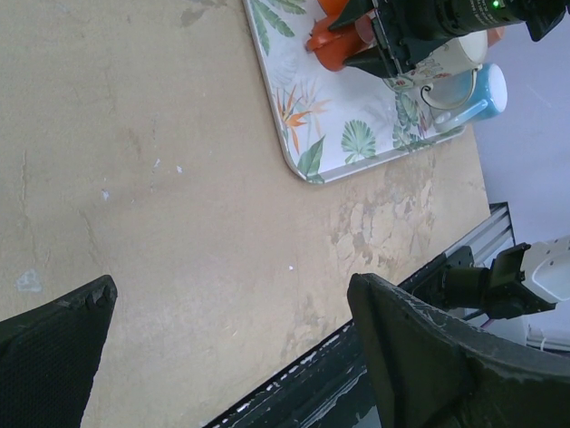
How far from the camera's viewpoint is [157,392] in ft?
1.062

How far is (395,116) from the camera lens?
578 millimetres

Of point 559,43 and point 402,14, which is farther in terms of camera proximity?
point 559,43

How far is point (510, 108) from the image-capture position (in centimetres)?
75.4

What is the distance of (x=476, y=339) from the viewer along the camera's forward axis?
3.46 inches

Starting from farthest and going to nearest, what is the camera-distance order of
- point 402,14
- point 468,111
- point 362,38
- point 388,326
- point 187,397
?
point 468,111
point 362,38
point 402,14
point 187,397
point 388,326

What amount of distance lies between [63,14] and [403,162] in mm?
471

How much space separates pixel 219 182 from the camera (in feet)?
1.249

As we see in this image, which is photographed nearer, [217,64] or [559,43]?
[217,64]

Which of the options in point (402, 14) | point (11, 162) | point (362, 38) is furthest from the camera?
point (362, 38)

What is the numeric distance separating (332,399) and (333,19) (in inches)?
17.37

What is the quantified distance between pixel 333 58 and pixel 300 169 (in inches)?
5.55

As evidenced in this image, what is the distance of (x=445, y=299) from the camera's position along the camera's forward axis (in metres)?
0.613

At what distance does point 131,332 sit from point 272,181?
207mm

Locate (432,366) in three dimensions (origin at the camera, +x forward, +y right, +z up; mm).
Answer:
(94, 35, -36)

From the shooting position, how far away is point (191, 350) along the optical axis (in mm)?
347

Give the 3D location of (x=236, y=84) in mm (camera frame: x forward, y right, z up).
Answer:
(403, -51, 134)

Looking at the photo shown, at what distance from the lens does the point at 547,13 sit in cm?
28.5

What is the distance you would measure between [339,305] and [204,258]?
0.648 ft

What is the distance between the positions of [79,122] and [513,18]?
1.100 ft

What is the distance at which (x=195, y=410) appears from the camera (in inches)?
13.61

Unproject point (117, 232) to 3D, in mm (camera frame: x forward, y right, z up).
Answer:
(311, -138, -15)
